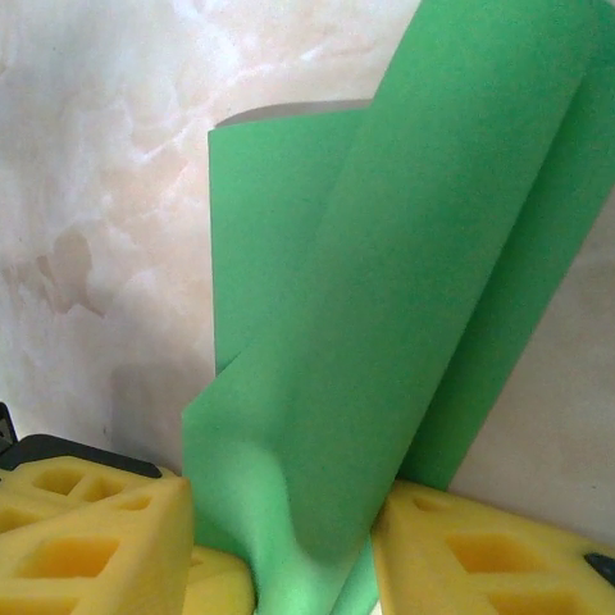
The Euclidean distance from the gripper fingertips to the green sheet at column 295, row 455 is 1.0 cm.
